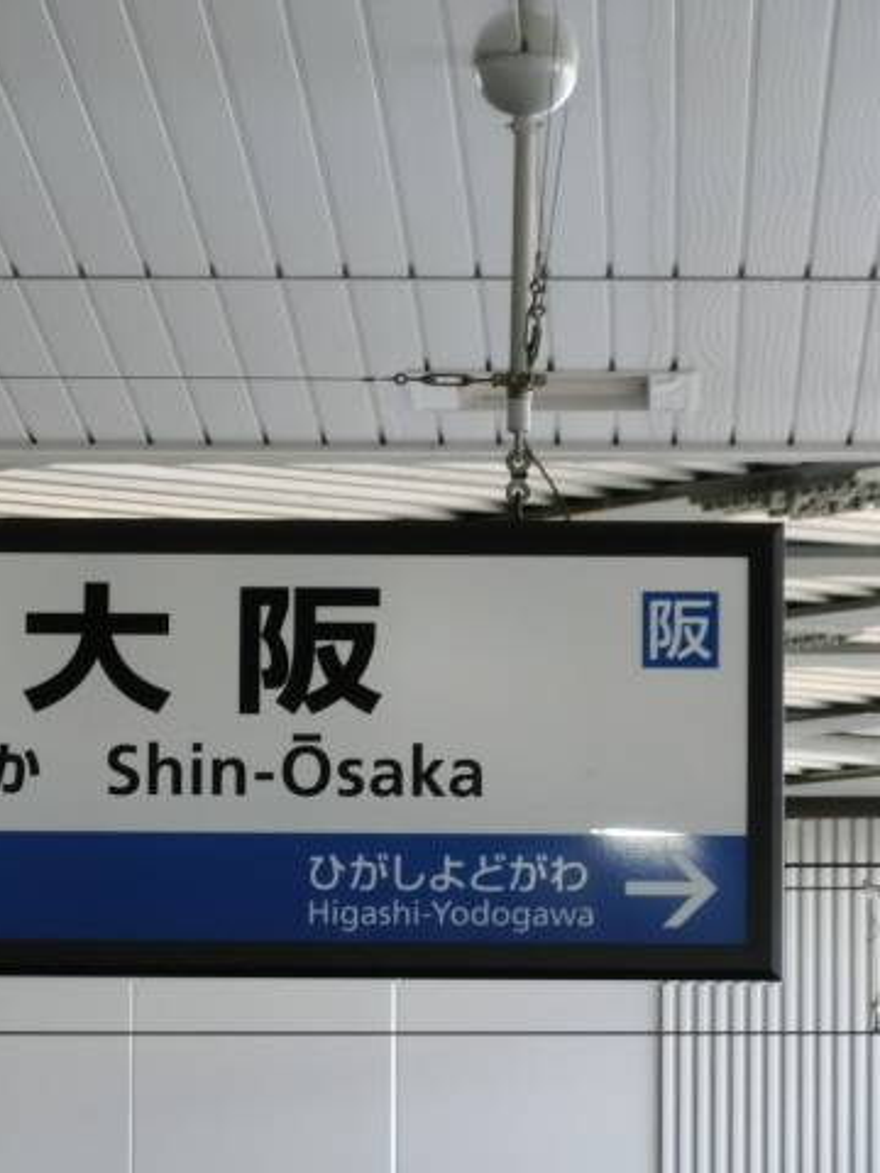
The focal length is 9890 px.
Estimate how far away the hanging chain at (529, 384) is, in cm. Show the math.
Edge pixels: (534, 264), (528, 501)
Physical span ≈ 31.5 cm
Span in pixels = √((534 − 528)² + (501 − 264)²) = 237 px
Distance = focal length × physical span ÷ span in pixels = 9890 × 31.5 ÷ 237 = 1314.5 cm
